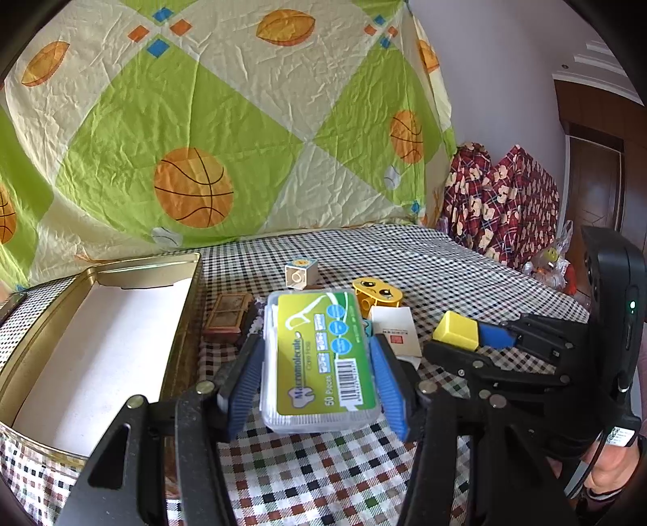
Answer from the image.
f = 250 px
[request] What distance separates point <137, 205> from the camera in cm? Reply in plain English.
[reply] From where the picture was taken, point <137, 205> is about 35.8 centimetres away.
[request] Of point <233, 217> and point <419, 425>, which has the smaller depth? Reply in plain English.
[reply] Of point <233, 217> and point <419, 425>, the camera is closer to point <419, 425>.
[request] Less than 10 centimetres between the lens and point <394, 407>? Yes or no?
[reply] Yes.
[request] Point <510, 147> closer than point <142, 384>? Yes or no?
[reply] No.
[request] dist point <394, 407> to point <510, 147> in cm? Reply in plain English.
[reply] Measured in 3D, the distance from point <394, 407> to point <510, 147> is 133.5 centimetres.
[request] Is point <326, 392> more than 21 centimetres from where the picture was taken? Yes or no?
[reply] No.
